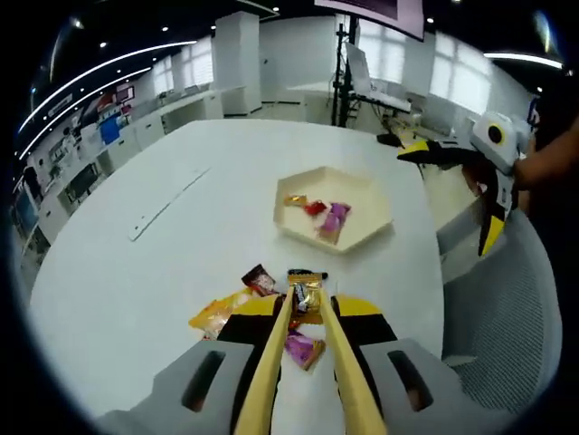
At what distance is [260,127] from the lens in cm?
72.4

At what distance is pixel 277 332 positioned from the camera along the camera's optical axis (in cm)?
7.0

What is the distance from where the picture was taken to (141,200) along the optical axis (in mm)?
380

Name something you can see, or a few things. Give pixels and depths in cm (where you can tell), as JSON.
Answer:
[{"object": "grey mesh chair", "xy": [507, 307]}, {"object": "gold-and-brown wrapped candy", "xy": [306, 294], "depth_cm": 13.2}, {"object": "thin flat strip", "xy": [167, 202], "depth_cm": 37.3}, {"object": "table", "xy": [135, 272]}, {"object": "cream hexagonal tray", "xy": [362, 222], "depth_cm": 32.8}]

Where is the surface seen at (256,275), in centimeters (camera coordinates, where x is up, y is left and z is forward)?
(-8.1, 6.3, 24.3)

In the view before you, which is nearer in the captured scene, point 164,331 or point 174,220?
point 164,331

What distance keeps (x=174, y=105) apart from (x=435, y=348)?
3526mm

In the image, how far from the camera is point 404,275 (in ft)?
0.825

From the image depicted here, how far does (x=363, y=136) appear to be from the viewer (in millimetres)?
658

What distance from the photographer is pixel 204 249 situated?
0.285 m

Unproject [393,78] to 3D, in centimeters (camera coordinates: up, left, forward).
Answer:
(297.0, -195.6, 305.1)

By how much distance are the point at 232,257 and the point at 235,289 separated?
55 mm

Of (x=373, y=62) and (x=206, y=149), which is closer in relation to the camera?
(x=206, y=149)

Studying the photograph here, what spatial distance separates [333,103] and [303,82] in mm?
2949

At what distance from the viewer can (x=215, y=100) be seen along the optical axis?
8.067 ft

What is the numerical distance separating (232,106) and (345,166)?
4210mm

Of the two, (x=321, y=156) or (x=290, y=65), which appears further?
(x=290, y=65)

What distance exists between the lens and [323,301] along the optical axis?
4.29 inches
